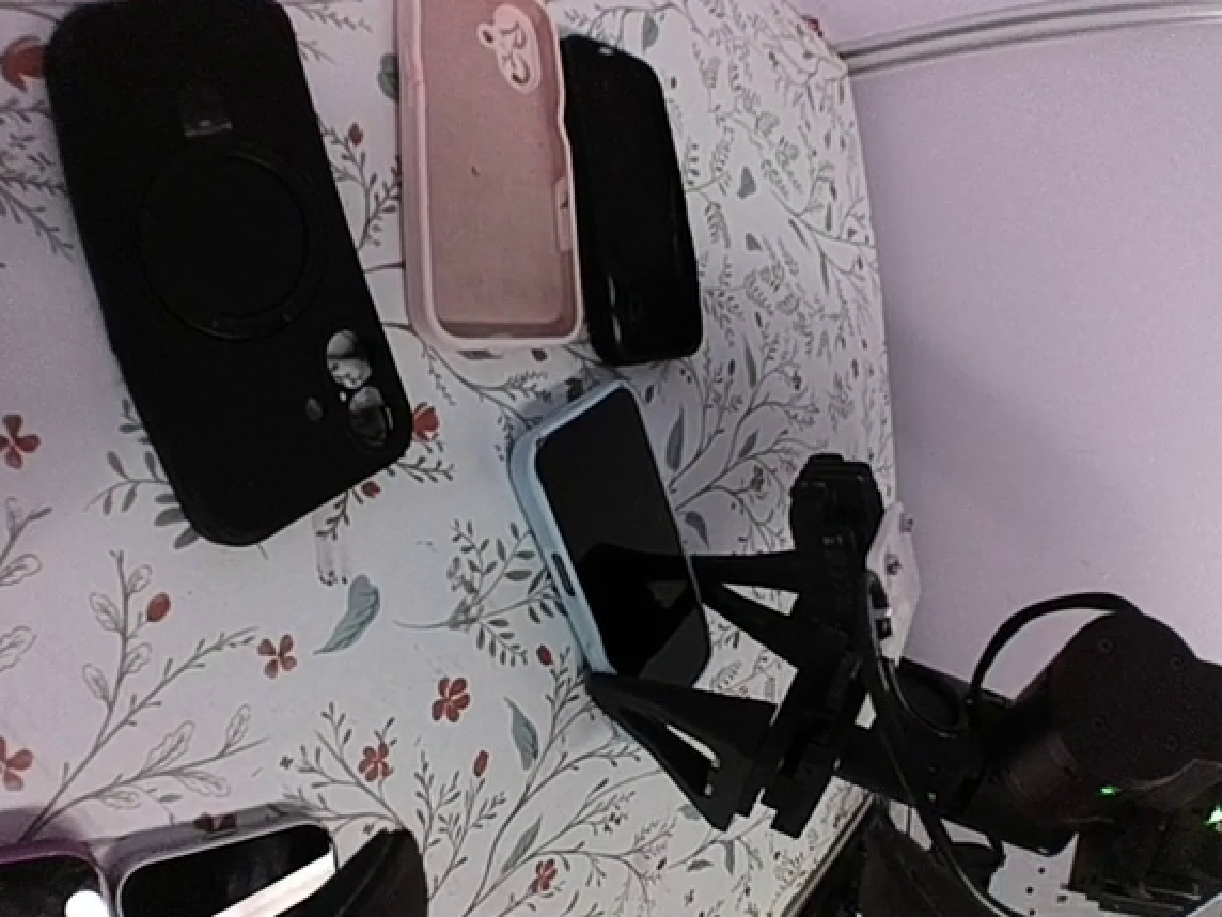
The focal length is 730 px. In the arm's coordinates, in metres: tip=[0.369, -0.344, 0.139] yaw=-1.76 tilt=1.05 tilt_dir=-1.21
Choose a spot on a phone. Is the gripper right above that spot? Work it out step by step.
Phone: pixel (586, 471)
Spot straight below the gripper: (226, 705)
Error right in the picture ≈ 0.138 m
Error up in the picture ≈ 0.069 m
Picture right, in the arm's axes = (cos(yaw), sin(yaw)) = (cos(-1.76), sin(-1.76)) = (-0.188, -0.982)
Picture up, in the arm's axes = (-sin(yaw), cos(yaw)) = (0.982, -0.188)
Move = error right · picture right + error up · picture up = 0.138 · (-0.188, -0.982) + 0.069 · (0.982, -0.188) = (0.042, -0.148) m
Goal = tip + move = (0.369, -0.344) + (0.042, -0.148) = (0.411, -0.492) m
Distance to move = √(0.042² + (-0.148)²) = 0.154 m
Lined up (within 0.02 m)? 0.154 ≥ 0.02, so no
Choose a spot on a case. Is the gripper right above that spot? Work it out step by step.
Case: pixel (490, 251)
Spot straight below the gripper: (226, 705)
Error right in the picture ≈ 0.092 m
Error up in the picture ≈ 0.146 m
Picture right, in the arm's axes = (cos(yaw), sin(yaw)) = (cos(-1.76), sin(-1.76)) = (-0.188, -0.982)
Picture up, in the arm's axes = (-sin(yaw), cos(yaw)) = (0.982, -0.188)
Move = error right · picture right + error up · picture up = 0.092 · (-0.188, -0.982) + 0.146 · (0.982, -0.188) = (0.126, -0.118) m
Goal = tip + move = (0.369, -0.344) + (0.126, -0.118) = (0.495, -0.462) m
Distance to move = √(0.126² + (-0.118)²) = 0.173 m
Lined up (within 0.02 m)? 0.173 ≥ 0.02, so no
